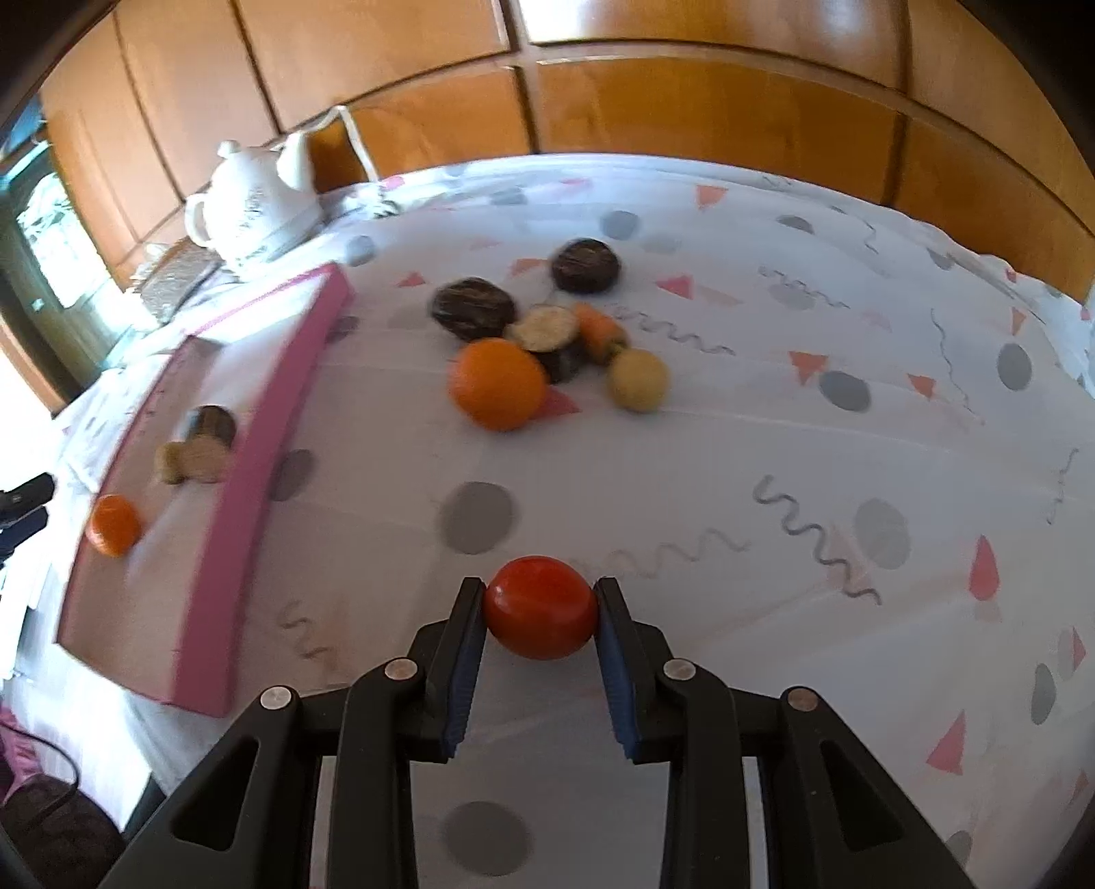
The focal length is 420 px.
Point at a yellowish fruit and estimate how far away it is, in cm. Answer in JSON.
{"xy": [638, 380], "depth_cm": 16.6}
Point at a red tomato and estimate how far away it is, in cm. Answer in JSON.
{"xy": [541, 606], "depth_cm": 10.3}
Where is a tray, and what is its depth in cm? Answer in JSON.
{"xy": [274, 438], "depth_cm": 18.3}
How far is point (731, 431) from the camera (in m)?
0.165
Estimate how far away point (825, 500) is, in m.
0.140
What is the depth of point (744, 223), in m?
0.244
